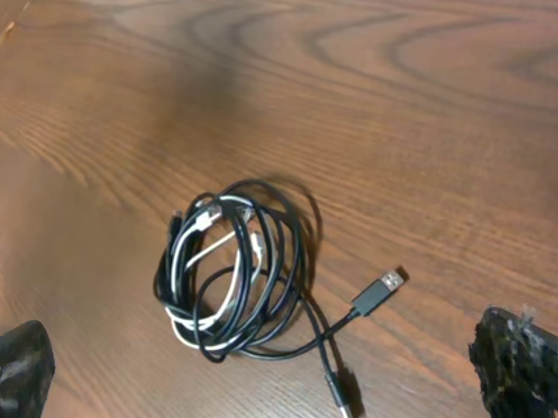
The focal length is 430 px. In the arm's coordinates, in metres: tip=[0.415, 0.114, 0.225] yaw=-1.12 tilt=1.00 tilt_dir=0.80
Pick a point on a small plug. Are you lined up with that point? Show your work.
Small plug: at (335, 385)
Where the gripper would land if lowered vertically: (415, 402)
Gap right in the image ≈ -0.049 m
Gap up in the image ≈ 0.011 m
Image right, in the arm's axes = (cos(yaw), sin(yaw)) = (cos(-1.12), sin(-1.12)) = (0.436, -0.900)
Image up, in the arm's axes = (-sin(yaw), cos(yaw)) = (0.900, 0.436)
Move = gap right · image right + gap up · image up = -0.049 · (0.436, -0.900) + 0.011 · (0.900, 0.436) = (-0.011, 0.049) m
New position = tip + move = (0.415, 0.114) + (-0.011, 0.049) = (0.404, 0.163) m
Distance to move = √((-0.011)² + 0.049²) = 0.050 m
Lined up (within 0.02 m)? 0.050 ≥ 0.02, so no
